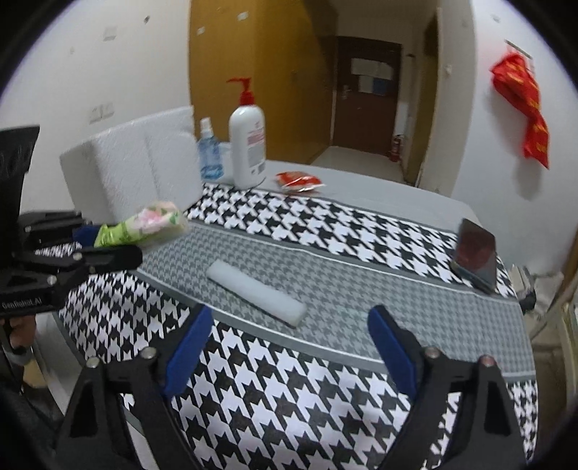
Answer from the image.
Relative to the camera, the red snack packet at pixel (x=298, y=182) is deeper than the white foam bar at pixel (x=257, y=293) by 15.8 cm.
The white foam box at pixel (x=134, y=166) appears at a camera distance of 20.3 cm.
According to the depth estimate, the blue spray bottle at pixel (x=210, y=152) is 39.7 cm from the camera.
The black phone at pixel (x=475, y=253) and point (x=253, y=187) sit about 38.2 cm from each other.
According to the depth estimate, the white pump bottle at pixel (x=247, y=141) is 32.7 cm from the camera.
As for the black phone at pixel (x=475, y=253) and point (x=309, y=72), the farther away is point (x=309, y=72).
